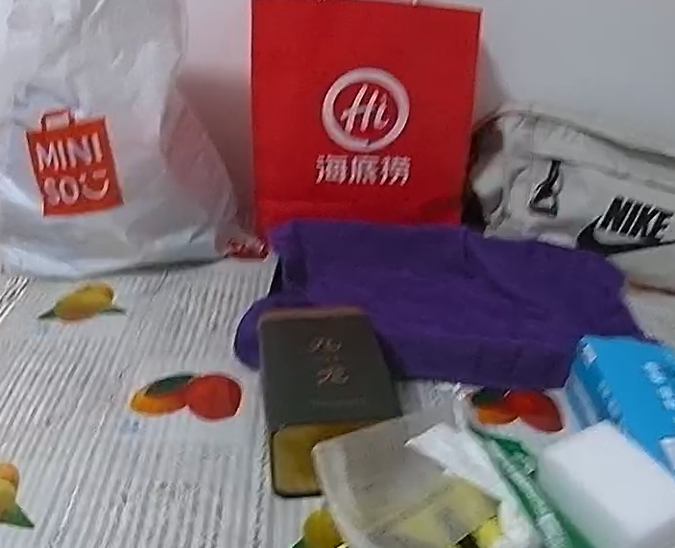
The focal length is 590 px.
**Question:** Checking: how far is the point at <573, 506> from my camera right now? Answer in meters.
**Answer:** Maybe 0.260 m.

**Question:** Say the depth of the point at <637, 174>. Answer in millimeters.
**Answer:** Its depth is about 614 mm.

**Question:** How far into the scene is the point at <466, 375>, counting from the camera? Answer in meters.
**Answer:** Close to 0.448 m.

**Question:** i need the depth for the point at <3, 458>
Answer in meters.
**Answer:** About 0.354 m.

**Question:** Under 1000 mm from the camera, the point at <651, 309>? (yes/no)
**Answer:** Yes.

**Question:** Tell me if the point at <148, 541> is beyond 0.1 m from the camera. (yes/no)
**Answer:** Yes.

